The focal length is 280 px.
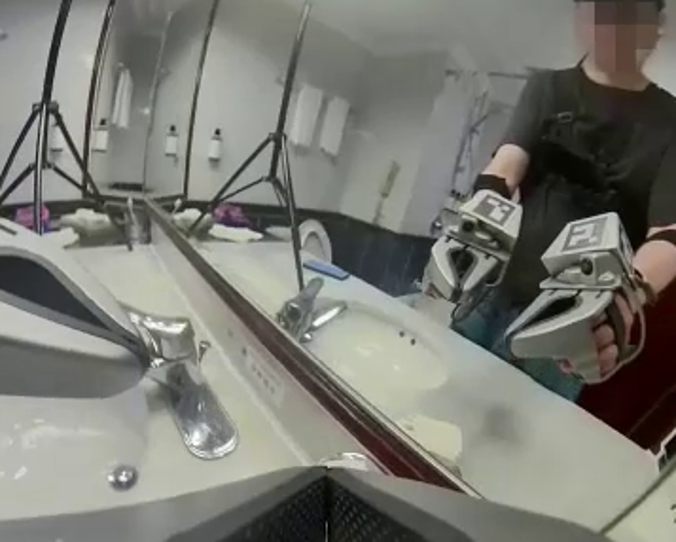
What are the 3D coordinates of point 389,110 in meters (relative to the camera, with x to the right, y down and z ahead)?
(0.346, -1.107, 1.864)

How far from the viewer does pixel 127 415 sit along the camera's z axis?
294mm

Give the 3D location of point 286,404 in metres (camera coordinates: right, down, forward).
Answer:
(-0.064, 0.164, 0.322)

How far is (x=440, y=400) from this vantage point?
48.4 cm

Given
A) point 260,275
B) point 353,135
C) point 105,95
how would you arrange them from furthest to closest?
point 353,135 → point 105,95 → point 260,275

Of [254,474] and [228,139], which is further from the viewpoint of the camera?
[228,139]

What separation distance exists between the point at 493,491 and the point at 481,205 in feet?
1.368

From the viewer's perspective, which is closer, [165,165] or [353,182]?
[165,165]

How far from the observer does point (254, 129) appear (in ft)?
5.045

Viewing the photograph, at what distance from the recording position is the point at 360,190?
2.073 m

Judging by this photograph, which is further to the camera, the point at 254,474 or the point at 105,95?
the point at 105,95

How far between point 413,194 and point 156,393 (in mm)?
1865

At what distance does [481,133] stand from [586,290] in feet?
7.425

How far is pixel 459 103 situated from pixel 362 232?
1139 millimetres

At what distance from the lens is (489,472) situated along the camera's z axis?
1.072 feet

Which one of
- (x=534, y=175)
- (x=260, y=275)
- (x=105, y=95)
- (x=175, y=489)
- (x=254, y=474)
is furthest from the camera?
(x=105, y=95)

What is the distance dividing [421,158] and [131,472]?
6.551 feet

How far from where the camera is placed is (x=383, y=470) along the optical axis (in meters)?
0.207

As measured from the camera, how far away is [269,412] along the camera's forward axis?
35.6cm

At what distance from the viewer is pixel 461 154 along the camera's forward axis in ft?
6.797

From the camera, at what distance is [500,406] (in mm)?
491

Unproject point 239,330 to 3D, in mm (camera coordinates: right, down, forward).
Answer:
(-148, 87, 406)

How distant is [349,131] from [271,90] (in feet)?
2.201
